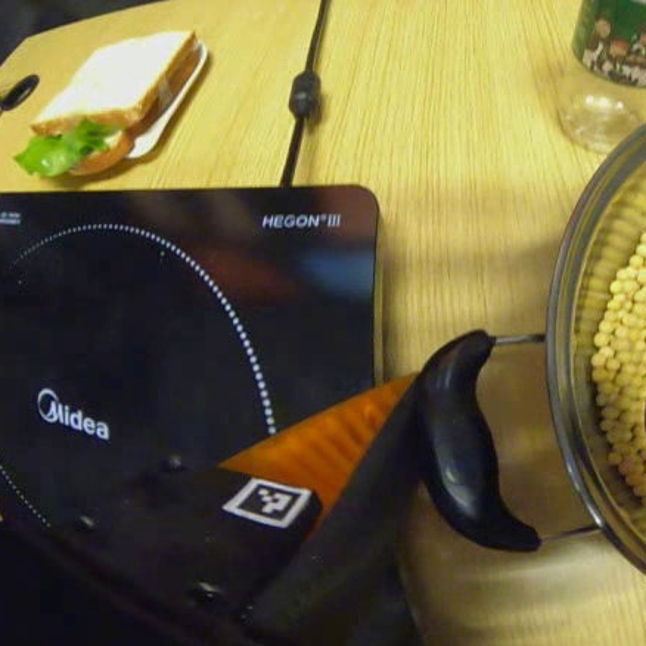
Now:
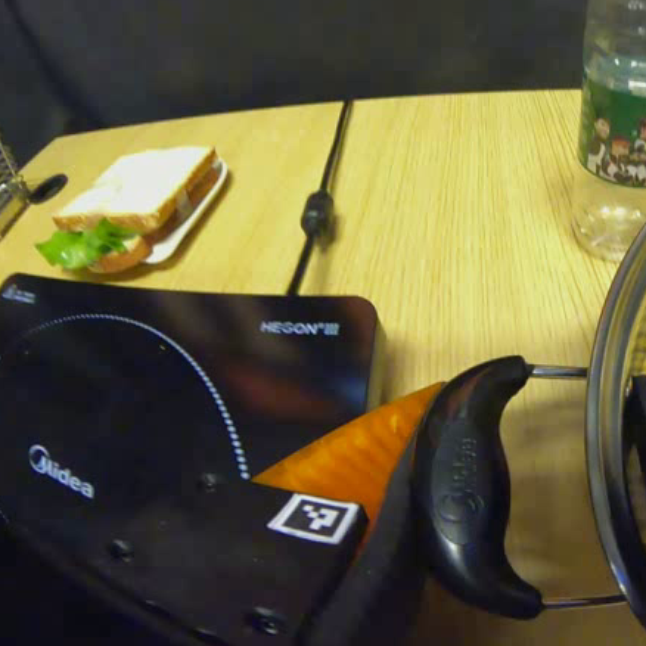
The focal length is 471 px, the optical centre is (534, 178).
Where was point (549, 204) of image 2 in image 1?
[536, 88]
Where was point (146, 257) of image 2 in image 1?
[129, 152]
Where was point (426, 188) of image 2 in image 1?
[413, 69]
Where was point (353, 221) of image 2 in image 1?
[339, 101]
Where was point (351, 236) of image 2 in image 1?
[338, 116]
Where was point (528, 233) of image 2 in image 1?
[513, 118]
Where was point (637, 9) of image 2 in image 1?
out of view
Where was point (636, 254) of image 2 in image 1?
[630, 153]
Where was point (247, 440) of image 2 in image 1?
[258, 330]
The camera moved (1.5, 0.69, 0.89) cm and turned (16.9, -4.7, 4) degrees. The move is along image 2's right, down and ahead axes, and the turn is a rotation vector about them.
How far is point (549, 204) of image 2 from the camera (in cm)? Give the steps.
Same point in image 1: (536, 88)
Lens distortion: too large to triangulate
Depth by eye ≈ 32.1 cm
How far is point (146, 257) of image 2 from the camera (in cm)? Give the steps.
Same point in image 1: (129, 152)
Lens distortion: too large to triangulate
Depth by eye ≈ 23.2 cm
